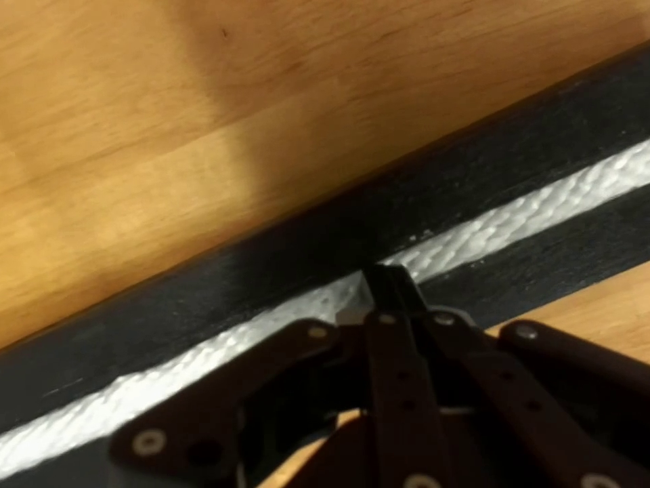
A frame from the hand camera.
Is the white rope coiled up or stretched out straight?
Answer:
Stretched out straight
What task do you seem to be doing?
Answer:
Handling a white rope in a black channel
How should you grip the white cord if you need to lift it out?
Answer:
Pinch it gently from both sides
distance camera the black rail seen at (x=269, y=270)
Answer:
That's 170 millimeters.
Give the 3D distance separating point (x=367, y=126) and the black rail seen at (x=269, y=270).
Answer:
The distance is about 81 millimeters.
